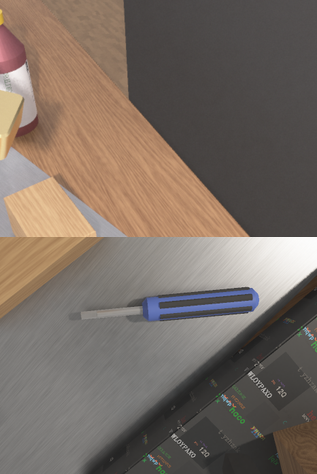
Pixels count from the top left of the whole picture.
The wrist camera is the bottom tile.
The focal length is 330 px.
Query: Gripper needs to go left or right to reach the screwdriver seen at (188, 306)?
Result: right
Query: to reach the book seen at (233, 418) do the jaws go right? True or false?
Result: true
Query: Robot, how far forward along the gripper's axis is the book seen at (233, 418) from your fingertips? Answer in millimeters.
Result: around 80 mm
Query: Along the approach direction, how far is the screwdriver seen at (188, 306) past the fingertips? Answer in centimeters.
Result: around 10.8 cm
